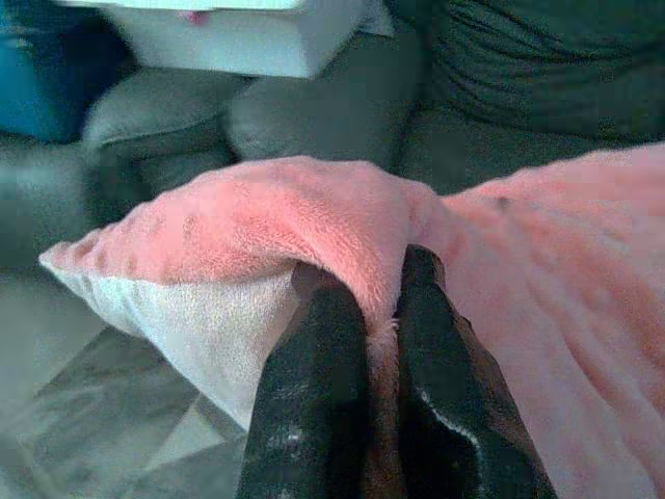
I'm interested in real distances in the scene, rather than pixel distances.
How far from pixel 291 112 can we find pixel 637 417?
512 millimetres

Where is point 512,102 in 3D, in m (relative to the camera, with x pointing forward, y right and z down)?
(0.870, 0.364, -0.304)

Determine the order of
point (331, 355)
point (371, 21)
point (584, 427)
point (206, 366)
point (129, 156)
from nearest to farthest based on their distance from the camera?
point (331, 355)
point (584, 427)
point (206, 366)
point (129, 156)
point (371, 21)

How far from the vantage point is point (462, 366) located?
0.199 ft

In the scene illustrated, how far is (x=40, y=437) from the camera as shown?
32.80 inches

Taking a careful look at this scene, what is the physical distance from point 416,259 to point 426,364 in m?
0.029

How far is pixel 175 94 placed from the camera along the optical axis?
23.74 inches

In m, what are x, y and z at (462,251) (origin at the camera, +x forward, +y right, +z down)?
(0.125, 0.037, 0.001)

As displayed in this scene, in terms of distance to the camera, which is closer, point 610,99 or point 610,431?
point 610,431

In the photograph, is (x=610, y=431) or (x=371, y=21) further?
(x=371, y=21)

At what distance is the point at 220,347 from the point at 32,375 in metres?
1.041

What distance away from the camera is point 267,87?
587 millimetres

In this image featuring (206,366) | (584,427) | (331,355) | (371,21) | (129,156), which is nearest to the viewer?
(331,355)

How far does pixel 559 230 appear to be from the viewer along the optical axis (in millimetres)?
159

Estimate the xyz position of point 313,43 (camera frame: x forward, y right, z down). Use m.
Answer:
(0.584, -0.033, -0.287)

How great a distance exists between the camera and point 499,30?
830 millimetres

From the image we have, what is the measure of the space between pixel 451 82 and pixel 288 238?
0.918 metres

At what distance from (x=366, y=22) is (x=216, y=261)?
2.703ft

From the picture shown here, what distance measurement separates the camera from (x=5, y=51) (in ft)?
1.903

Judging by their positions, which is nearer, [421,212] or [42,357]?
[421,212]

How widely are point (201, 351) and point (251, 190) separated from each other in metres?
0.054

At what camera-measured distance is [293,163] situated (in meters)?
0.117

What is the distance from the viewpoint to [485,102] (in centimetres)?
88.1
